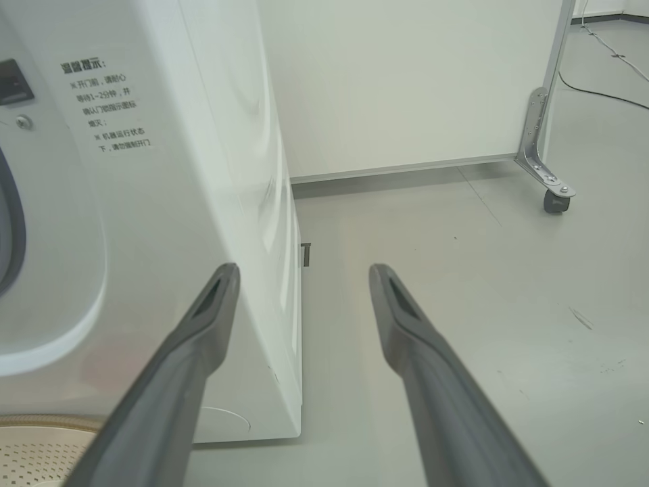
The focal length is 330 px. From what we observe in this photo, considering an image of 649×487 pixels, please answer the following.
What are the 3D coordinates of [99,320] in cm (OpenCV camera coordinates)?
(-16.9, 5.8, 23.3)

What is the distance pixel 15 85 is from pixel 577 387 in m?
0.620

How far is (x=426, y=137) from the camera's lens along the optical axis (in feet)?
2.498

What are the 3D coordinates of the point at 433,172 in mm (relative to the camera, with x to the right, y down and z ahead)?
(285, -189, 910)

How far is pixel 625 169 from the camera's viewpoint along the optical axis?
83.3 cm

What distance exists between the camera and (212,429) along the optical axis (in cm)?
35.7

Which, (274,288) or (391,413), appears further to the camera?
(391,413)

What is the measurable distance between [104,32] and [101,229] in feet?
0.352

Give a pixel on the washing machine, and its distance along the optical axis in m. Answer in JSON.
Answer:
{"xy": [176, 176], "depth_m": 0.169}

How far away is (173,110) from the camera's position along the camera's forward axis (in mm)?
150

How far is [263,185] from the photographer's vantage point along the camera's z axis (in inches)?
13.72

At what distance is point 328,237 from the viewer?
0.734 meters

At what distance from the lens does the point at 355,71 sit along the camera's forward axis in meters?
0.658

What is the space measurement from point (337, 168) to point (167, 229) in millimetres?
644

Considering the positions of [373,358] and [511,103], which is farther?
[511,103]

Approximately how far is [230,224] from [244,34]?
9.30 inches

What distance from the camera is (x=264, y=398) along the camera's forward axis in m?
0.322

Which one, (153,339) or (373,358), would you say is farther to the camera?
(373,358)
